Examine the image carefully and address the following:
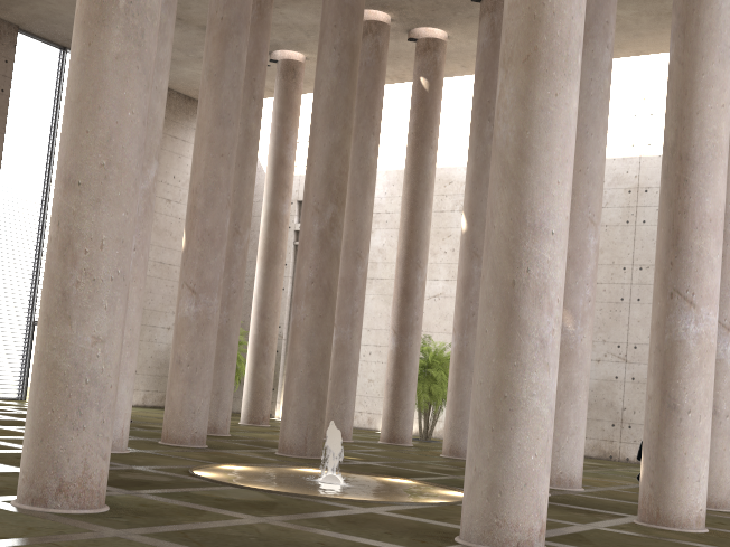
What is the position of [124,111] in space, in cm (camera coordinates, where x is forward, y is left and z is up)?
(923, 224, 151)

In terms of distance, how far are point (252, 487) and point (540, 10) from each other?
6390 mm

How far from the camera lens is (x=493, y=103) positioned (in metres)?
22.2

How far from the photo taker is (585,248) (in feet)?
54.5

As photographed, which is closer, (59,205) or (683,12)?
(59,205)

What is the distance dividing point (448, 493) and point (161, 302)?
20.6 m

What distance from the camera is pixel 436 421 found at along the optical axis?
90.5 ft

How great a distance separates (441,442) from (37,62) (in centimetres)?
1586

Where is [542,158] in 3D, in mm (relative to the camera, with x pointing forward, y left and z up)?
(9417, -1668, 1083)

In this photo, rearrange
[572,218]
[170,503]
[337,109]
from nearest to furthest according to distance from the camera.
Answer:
[170,503] < [572,218] < [337,109]

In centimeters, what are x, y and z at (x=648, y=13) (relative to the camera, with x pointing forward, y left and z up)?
(2323, -654, 598)

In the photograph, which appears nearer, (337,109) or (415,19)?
(337,109)

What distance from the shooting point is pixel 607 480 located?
19.2 meters

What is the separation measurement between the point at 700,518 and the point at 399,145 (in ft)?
68.8

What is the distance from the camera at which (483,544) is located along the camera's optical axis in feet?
29.8

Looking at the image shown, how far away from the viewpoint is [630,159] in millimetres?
27340

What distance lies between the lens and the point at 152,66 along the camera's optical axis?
9574 mm

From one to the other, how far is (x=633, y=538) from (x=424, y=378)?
16.4m

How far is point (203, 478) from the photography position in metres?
12.5

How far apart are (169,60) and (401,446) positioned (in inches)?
454

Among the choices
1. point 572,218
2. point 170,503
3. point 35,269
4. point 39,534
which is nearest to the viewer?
point 39,534

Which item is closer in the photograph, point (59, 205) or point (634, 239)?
point (59, 205)

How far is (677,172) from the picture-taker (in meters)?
12.6
